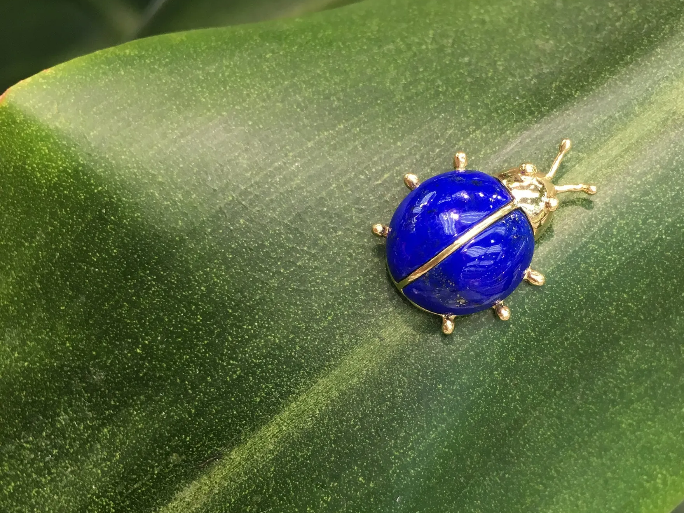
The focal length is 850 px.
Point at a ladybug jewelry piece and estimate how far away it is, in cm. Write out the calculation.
Location: (470, 237)
Edge pixels: (396, 286), (570, 146)
Span in the image = √((570 − 396)² + (286 − 146)²) = 223 px
Real span ≈ 2.4 cm
Depth = focal length × real span / span in the image = 850 × 2.4 / 223 = 9.1 cm
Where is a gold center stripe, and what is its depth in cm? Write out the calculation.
Location: (460, 241)
Edge pixels: (398, 288), (517, 202)
Span in the image = √((517 − 398)² + (288 − 202)²) = 147 px
Real span ≈ 1.6 cm
Depth = focal length × real span / span in the image = 850 × 1.6 / 147 = 9.3 cm
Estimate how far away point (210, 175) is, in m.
0.090
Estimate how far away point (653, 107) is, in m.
0.095
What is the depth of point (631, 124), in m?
0.095
